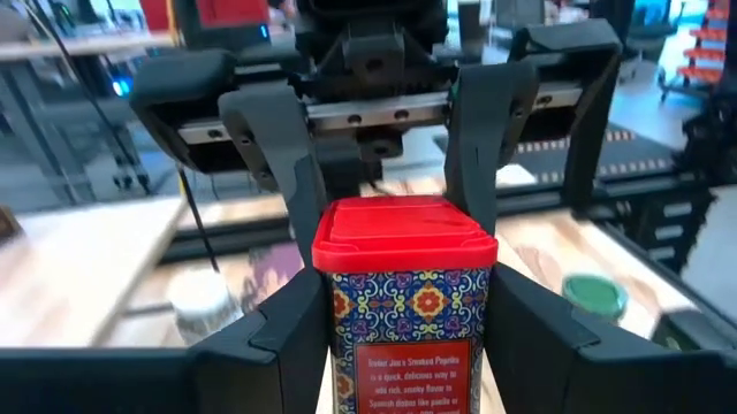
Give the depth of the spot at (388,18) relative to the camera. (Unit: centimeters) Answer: 14.6cm.
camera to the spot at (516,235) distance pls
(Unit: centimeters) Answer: 53.8cm.
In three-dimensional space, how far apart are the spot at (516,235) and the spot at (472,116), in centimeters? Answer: 44.4cm.
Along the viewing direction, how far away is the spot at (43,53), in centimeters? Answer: 178.1cm.
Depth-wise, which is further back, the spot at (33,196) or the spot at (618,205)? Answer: The spot at (33,196).
